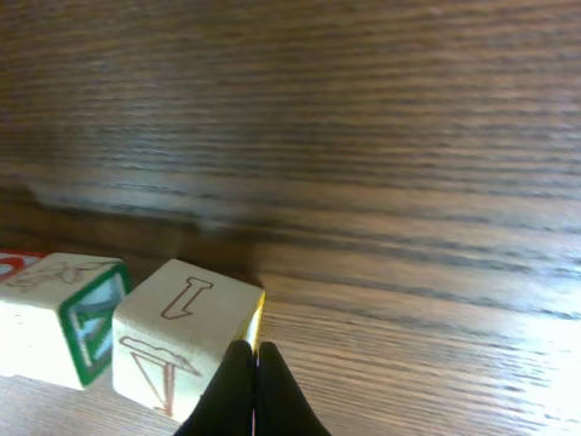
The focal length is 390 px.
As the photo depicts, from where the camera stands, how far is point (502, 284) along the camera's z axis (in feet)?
0.315

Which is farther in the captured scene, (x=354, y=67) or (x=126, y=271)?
(x=126, y=271)

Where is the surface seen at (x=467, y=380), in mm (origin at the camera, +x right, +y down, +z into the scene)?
(46, 43, 107)

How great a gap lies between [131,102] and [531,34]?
0.307 ft

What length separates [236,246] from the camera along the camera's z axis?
0.113 metres

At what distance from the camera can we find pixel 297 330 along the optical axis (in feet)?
0.384

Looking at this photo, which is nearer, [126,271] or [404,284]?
[404,284]

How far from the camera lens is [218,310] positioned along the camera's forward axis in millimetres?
101

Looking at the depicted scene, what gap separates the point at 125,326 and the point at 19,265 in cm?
6.0

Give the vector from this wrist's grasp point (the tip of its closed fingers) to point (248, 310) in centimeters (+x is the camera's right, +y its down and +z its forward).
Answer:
(-0.2, -1.0, 0.9)

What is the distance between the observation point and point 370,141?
9.2cm

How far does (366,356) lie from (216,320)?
4.5 cm

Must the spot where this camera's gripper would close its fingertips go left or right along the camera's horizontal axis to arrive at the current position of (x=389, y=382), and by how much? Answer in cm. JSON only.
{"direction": "right", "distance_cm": 3.7}

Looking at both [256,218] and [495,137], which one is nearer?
[495,137]

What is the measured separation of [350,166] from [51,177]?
0.098 meters

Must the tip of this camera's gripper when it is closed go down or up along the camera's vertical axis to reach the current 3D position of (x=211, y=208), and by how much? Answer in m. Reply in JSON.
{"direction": "up", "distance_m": 0.037}

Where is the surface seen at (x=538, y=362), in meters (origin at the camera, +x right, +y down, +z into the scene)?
(0.059, 0.035, 0.101)

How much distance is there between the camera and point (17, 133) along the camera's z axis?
121 millimetres

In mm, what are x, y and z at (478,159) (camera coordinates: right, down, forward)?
(40, -13, 88)

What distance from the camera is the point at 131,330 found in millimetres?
93

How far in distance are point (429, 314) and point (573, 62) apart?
0.062 metres

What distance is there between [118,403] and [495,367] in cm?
14.0

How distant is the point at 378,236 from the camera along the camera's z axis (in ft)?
0.329

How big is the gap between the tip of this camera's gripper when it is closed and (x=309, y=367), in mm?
33

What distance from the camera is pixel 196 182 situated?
10.9cm
